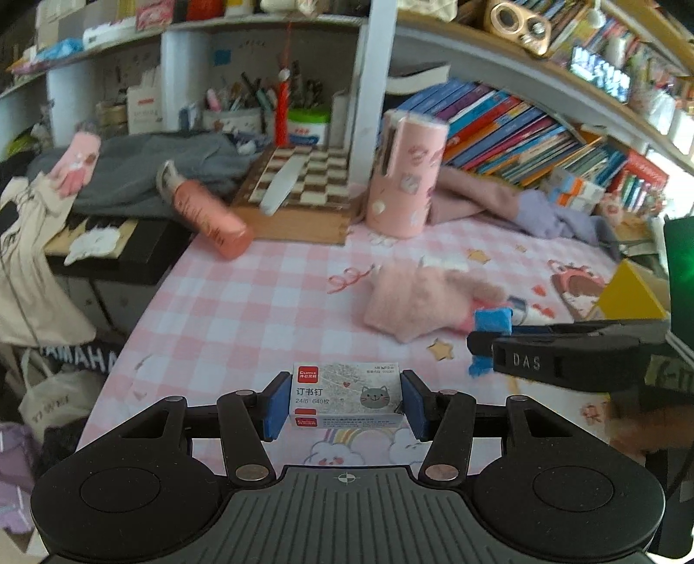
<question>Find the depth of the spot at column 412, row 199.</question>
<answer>roughly 38.8 centimeters</answer>
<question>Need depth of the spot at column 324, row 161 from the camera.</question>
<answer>roughly 49.0 centimeters</answer>
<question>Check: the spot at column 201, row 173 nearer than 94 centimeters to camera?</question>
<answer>yep</answer>
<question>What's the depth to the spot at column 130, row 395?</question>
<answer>roughly 20.9 centimeters</answer>
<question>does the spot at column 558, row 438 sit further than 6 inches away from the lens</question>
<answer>nope</answer>
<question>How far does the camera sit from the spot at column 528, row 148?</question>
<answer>roughly 55.1 centimeters</answer>
